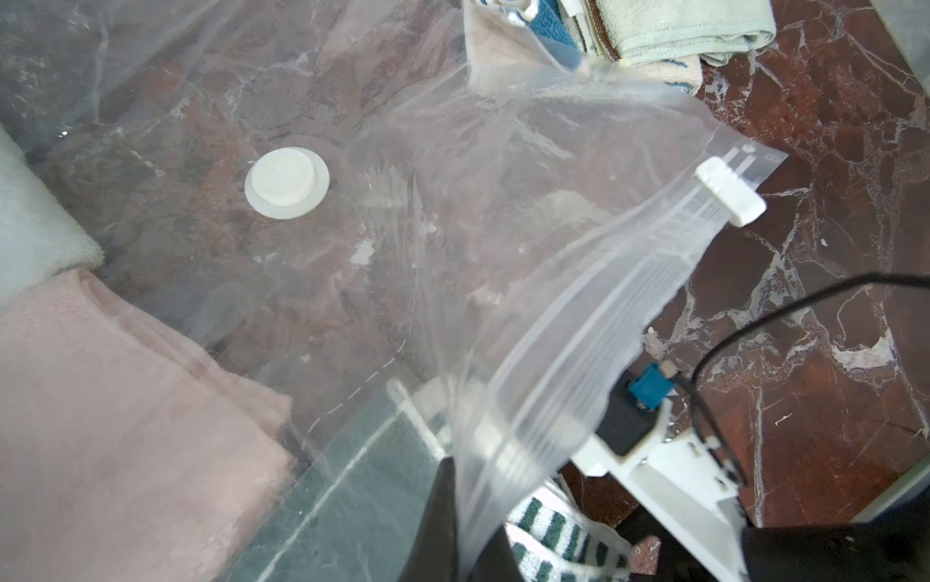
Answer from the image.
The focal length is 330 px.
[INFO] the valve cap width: 6 cm.
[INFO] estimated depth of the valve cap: 24 cm.
